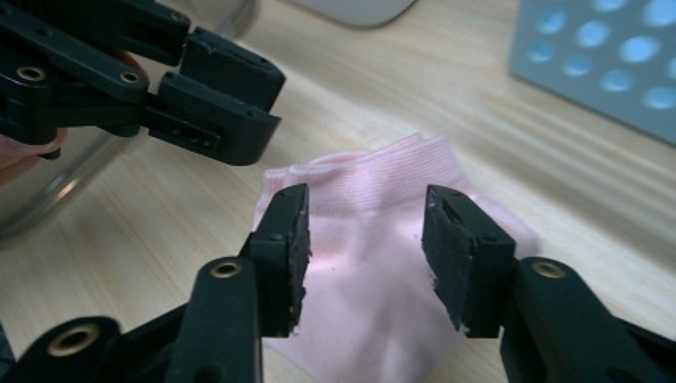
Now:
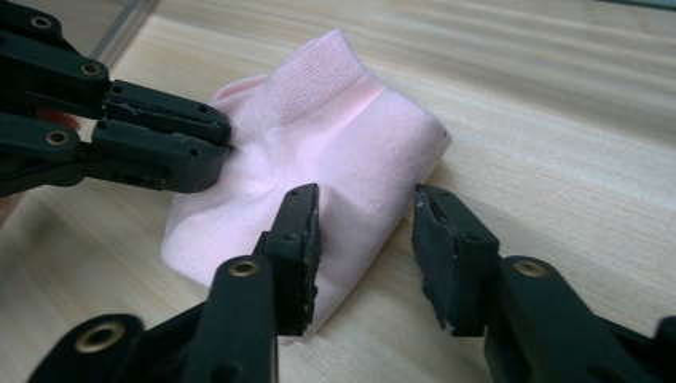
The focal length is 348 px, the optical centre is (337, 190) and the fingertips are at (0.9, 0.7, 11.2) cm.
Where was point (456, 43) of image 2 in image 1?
[541, 154]
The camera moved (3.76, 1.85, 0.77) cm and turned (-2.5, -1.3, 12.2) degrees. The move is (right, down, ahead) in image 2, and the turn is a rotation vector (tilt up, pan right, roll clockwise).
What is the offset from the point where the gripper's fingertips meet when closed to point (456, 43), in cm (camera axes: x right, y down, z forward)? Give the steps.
In image 1: (541, 154)
Lens distortion: small
Without the rotation = (541, 154) rotated by (2.5, 1.3, -12.2) degrees = (539, 94)
Shift in x = 539 - 456 = 83 px
Pixels from centre = 539 - 337 = 202 px
Depth = (focal length * move right - pixels from centre * move ahead) / shift = (348 * 3.76 - 202 * 0.77) / 83 = (1308.48 - 155.54) / 83 = 1152.94 / 83 = 13.9 cm
Right of the camera = (x - centre x) * depth / focal length = (456 - 337) * 13.9 / 348 = 4.8 cm
Down from the camera = (y - centre y) * depth / focal length = (43 - 190) * 13.9 / 348 = -5.9 cm
Offset = (right, down, depth) - fingertips = (4.8, -5.9, 13.9) - (0.9, 0.7, 11.2) = (3.9, -6.6, 2.7) cm
Between the fingers? no
